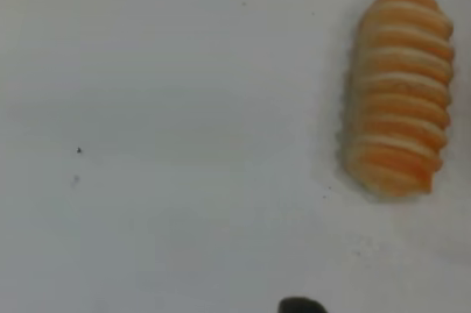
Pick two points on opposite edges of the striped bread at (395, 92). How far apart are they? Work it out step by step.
Actual size ≈ 6.1 cm
Endpoints: (351, 89), (449, 97)
Apparent size = √((449 - 351)² + (97 - 89)²) = 98 px
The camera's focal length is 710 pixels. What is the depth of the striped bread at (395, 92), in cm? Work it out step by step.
Depth = focal length · actual size / apparent size = 710 · 6.1 / 98 = 44.2 cm
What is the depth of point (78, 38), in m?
0.510
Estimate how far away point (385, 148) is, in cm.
44.4
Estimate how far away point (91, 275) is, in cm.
45.0
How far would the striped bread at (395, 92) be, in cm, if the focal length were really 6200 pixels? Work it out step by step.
Depth = focal length · actual size / apparent size = 6200 · 6.1 / 98 = 385.9 cm
